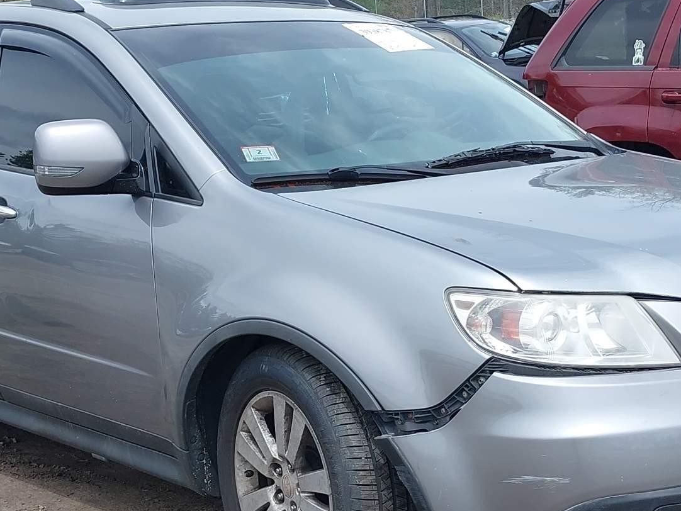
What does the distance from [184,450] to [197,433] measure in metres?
0.07

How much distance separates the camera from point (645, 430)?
322 cm

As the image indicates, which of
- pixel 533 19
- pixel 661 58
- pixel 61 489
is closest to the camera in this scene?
pixel 61 489

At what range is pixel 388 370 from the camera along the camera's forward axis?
343 cm

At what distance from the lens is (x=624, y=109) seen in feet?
26.2

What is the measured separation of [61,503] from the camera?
513cm

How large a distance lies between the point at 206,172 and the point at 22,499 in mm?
1797

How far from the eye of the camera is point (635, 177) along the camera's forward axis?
4.31 m

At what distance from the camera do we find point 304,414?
3.64 m

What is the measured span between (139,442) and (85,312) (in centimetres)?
45

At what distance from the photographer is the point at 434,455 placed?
336 centimetres

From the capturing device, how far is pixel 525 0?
32896mm

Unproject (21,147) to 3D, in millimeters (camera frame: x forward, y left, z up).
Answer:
(4828, 1089, 364)

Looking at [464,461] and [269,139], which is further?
[269,139]

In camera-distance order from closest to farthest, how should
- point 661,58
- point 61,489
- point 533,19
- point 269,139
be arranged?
point 269,139 < point 61,489 < point 661,58 < point 533,19

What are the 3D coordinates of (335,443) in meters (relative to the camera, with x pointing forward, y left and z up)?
(3.52, 0.01, -0.48)

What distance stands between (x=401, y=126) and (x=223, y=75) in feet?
1.94

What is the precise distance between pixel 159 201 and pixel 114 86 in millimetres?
486

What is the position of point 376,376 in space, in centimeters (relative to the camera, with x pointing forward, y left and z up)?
(344, -9, -30)

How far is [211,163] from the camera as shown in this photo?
410cm

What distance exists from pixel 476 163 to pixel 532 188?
0.32m

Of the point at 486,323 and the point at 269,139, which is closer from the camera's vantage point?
the point at 486,323
